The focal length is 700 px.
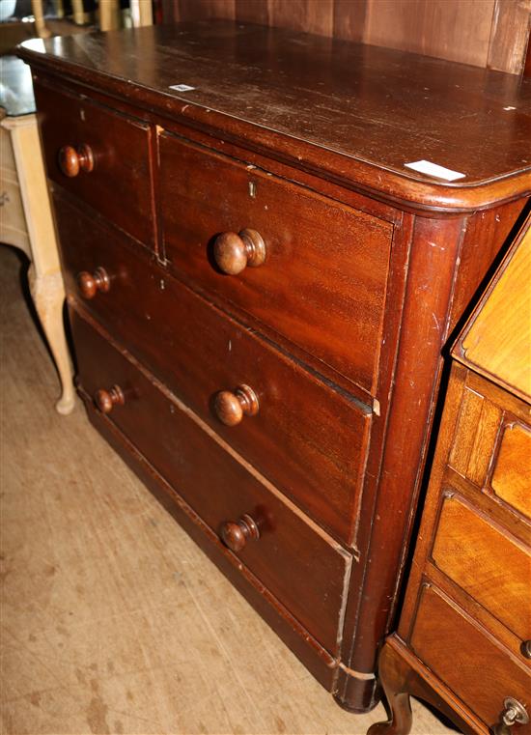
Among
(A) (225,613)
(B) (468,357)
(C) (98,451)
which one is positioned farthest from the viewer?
(C) (98,451)

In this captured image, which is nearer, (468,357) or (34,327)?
(468,357)

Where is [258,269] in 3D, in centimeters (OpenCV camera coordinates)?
(-1, -13, 93)

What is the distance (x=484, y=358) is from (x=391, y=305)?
126 millimetres

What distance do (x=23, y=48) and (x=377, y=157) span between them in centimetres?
87

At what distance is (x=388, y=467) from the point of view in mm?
875

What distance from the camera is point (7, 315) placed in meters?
2.46

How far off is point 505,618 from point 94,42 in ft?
3.85

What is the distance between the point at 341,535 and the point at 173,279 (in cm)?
49

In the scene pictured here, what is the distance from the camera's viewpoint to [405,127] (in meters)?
0.81

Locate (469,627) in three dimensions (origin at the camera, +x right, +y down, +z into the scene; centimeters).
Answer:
(25, 32, 86)

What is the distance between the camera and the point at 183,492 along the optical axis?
4.70 ft

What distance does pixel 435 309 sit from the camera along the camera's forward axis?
0.74 meters

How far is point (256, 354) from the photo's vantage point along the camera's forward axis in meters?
1.01

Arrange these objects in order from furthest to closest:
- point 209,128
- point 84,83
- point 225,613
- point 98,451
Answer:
point 98,451, point 225,613, point 84,83, point 209,128

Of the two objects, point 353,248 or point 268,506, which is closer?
point 353,248

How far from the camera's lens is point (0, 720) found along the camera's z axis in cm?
121

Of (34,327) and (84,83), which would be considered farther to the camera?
(34,327)

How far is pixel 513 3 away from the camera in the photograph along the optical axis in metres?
1.03

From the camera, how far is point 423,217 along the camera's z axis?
0.68 metres

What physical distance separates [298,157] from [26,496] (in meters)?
1.23

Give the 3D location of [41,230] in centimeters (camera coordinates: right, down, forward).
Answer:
(-54, -33, 169)

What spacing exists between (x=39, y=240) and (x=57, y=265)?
86 mm
